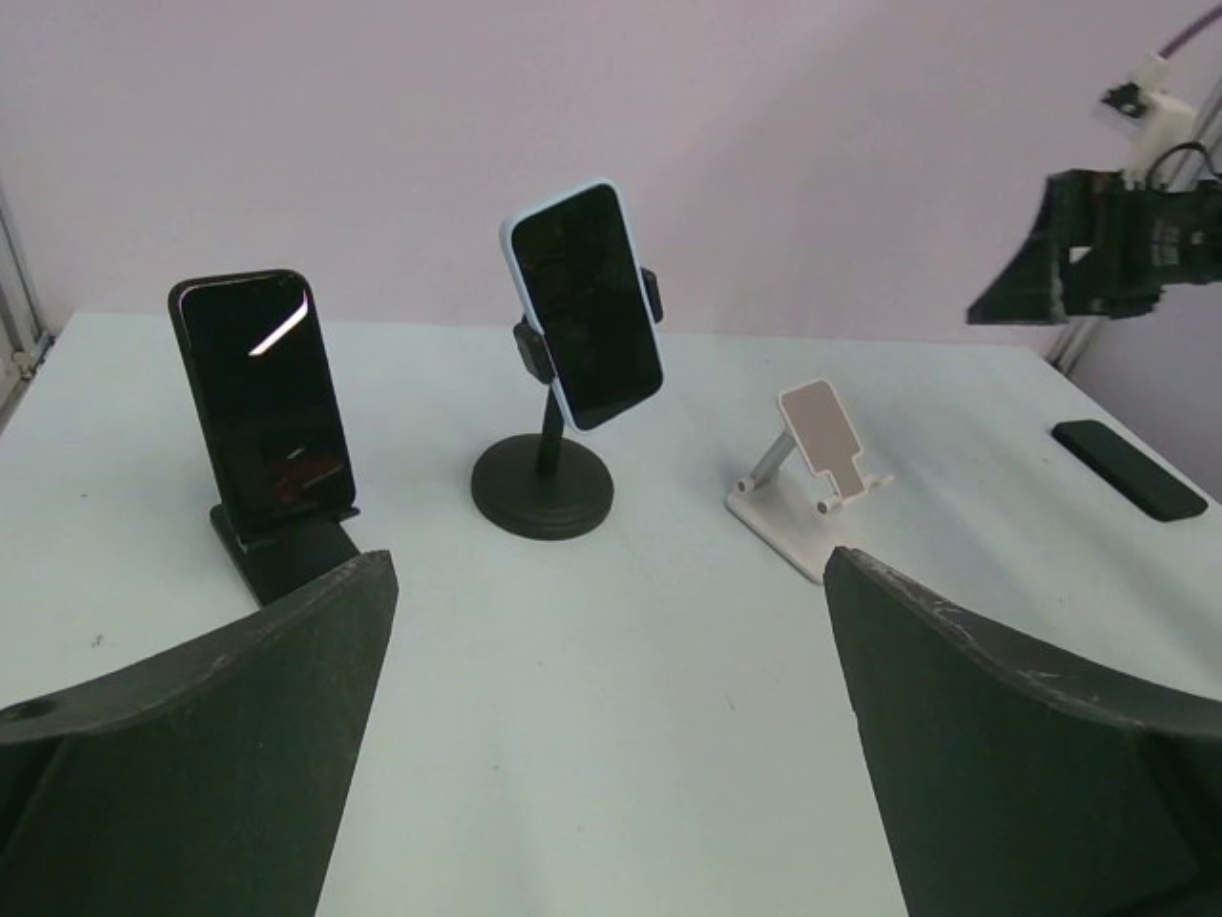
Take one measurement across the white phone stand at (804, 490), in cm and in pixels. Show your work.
Physical size ≈ 11.2 cm
Opposite edges: (763, 540), (854, 432)
Size in pixels = √((854 − 763)² + (540 − 432)²) = 141 px
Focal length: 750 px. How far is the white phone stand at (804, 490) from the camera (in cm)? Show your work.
Depth = focal length × physical size / size in pixels = 750 × 11.2 / 141 = 59.6 cm
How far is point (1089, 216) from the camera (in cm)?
49.2
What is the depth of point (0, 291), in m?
0.61
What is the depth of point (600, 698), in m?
0.46
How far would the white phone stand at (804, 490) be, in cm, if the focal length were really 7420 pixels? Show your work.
Depth = focal length × physical size / size in pixels = 7420 × 11.2 / 141 = 589.4 cm
